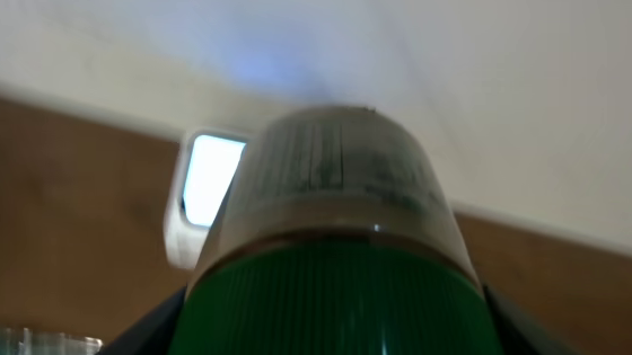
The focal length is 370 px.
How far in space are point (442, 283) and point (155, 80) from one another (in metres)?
0.412

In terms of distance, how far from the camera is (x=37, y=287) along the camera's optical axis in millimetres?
359

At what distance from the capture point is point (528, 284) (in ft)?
1.653

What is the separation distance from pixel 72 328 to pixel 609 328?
2.200 ft

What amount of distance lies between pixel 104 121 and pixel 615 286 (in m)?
0.769

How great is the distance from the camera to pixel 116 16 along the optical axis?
0.342 metres

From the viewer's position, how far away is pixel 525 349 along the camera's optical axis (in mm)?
60

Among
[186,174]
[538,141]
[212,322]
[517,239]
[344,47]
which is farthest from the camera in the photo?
[517,239]

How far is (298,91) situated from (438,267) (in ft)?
1.132

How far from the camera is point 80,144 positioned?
1.447 ft

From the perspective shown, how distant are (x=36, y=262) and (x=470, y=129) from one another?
47.3 centimetres

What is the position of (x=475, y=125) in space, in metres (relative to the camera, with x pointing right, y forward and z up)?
(0.177, 0.399, 0.057)

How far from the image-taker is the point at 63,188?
1.347 feet

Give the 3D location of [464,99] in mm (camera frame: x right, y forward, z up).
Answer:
(152, 371, 80)

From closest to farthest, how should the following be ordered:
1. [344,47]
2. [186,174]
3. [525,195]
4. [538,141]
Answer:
[344,47] < [186,174] < [538,141] < [525,195]

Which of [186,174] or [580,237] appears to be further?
[580,237]

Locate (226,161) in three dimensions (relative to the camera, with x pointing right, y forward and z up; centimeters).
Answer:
(-9.2, 38.2, 1.6)

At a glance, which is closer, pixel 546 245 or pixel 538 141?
pixel 538 141

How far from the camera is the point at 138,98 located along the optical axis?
0.433 metres

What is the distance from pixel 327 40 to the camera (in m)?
0.333

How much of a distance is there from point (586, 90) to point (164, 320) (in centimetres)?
42.0

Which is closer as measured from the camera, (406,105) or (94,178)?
(406,105)

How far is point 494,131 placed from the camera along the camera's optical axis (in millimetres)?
402
